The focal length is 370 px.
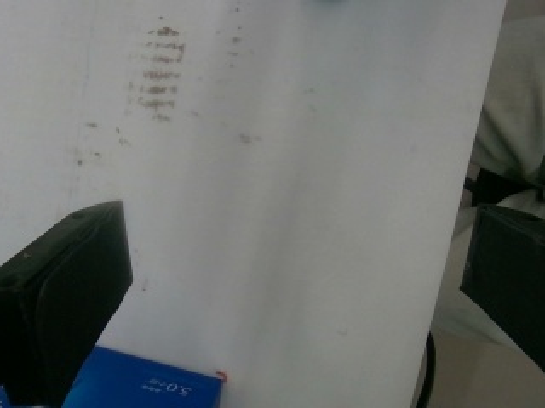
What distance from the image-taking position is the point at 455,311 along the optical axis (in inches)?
15.64

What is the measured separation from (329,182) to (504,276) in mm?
201

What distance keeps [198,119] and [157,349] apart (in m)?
0.187

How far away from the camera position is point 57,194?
29.6cm

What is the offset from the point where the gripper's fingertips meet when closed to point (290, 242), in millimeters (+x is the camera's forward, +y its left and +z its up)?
(168, -8, -22)

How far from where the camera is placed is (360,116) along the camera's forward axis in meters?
0.274

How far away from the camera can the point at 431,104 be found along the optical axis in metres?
0.270

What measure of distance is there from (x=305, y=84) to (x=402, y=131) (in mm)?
79

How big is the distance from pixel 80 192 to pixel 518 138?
434mm

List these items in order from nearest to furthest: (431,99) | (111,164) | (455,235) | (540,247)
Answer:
(540,247) → (431,99) → (111,164) → (455,235)

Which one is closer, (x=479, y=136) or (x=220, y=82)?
(x=220, y=82)

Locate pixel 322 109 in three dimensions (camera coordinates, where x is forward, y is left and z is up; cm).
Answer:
(27.6, -3.7, 7.0)

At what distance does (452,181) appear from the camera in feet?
0.889

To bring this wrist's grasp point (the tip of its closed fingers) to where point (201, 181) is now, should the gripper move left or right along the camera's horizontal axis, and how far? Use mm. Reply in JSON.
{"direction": "left", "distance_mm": 60}

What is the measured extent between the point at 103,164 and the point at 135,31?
4.23 inches

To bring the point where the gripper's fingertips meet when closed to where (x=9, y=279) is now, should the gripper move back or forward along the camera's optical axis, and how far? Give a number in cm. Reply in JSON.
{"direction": "back", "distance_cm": 5.7}

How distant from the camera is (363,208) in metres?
0.277

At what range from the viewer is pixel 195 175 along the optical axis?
11.25 inches

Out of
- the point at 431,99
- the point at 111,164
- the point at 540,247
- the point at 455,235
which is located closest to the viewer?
the point at 540,247

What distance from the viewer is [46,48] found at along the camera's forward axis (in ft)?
0.955

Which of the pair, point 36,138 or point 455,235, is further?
point 455,235

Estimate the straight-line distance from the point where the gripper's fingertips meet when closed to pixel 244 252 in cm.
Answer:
17.6

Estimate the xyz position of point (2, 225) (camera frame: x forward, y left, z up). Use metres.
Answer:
(0.301, 0.228, -0.018)

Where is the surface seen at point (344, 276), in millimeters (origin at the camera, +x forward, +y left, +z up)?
(280, -54, -54)

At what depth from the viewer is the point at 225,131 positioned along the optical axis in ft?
0.925

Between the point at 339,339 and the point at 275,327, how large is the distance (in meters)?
0.050

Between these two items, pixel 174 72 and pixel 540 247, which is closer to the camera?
pixel 540 247
